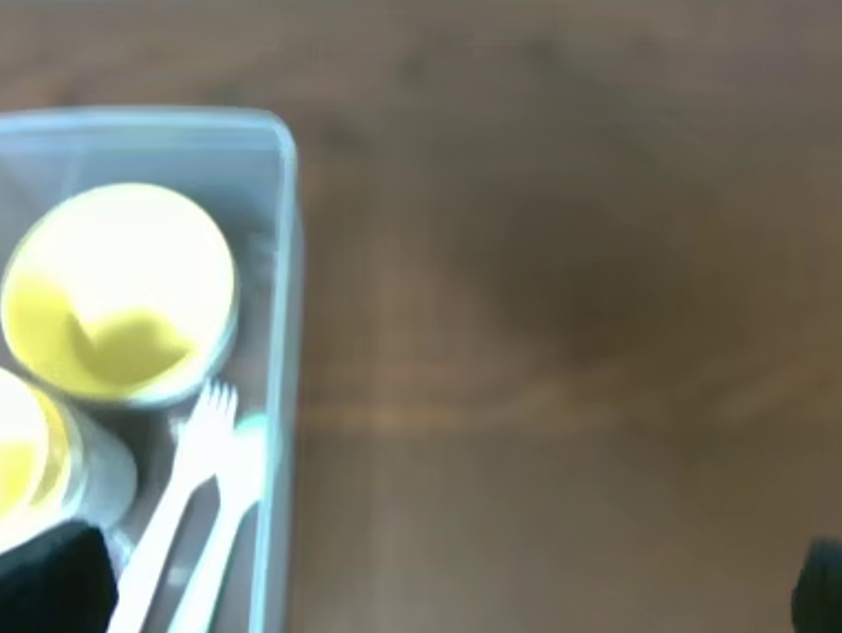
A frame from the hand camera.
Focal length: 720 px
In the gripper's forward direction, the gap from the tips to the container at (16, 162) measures 30.8 cm.
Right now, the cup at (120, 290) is 37.5 cm from the gripper tips.
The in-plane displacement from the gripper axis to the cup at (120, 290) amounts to 19.0 cm to the left and 8.1 cm down.
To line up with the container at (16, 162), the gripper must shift left.
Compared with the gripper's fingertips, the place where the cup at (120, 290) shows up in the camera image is higher.
